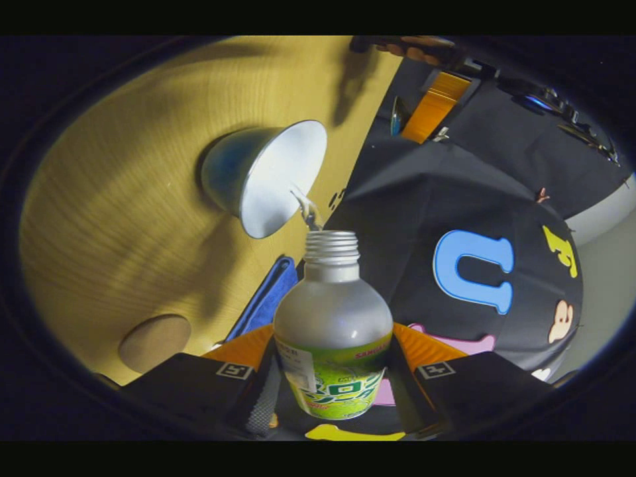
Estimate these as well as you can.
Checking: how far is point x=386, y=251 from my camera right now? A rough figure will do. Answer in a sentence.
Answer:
The depth of point x=386, y=251 is 58 cm.
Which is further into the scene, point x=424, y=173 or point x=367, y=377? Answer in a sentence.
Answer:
Ranking point x=424, y=173 and point x=367, y=377 by depth, the farther comes out as point x=424, y=173.
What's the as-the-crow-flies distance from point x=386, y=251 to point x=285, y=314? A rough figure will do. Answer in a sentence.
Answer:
Between point x=386, y=251 and point x=285, y=314, the distance is 54 cm.
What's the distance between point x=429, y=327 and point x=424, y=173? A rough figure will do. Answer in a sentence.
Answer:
The distance of point x=429, y=327 from point x=424, y=173 is about 53 cm.
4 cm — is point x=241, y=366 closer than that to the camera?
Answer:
No
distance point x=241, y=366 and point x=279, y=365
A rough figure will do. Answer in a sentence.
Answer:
The real-world distance between point x=241, y=366 and point x=279, y=365 is approximately 4 cm.
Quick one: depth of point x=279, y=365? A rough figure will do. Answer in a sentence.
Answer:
Measured from the camera, point x=279, y=365 is 10 cm away.
